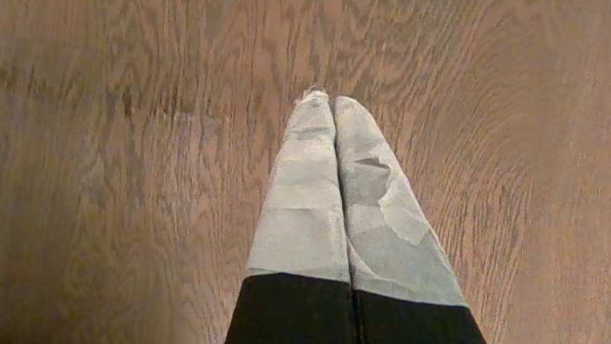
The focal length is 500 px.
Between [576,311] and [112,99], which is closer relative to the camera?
[112,99]

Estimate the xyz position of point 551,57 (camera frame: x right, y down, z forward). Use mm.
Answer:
(304, -142, 616)

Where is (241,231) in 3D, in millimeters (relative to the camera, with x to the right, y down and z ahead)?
(-78, 71, 604)

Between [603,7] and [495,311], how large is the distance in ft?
1.317

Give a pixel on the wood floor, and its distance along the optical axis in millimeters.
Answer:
(95, 49), 566 millimeters

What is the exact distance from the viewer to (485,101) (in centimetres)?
61.5

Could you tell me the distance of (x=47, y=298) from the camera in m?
0.591

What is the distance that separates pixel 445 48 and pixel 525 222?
0.238 metres

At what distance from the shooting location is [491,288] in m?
0.638

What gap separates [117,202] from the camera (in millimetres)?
587

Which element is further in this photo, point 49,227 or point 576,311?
point 576,311

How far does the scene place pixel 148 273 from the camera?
1.964ft

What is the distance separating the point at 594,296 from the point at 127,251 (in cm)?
58.4

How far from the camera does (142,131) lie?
0.581 meters

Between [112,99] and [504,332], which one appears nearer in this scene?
[112,99]

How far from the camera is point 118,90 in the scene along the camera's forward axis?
573 mm

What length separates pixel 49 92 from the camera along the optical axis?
566 mm

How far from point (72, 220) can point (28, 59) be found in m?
0.197
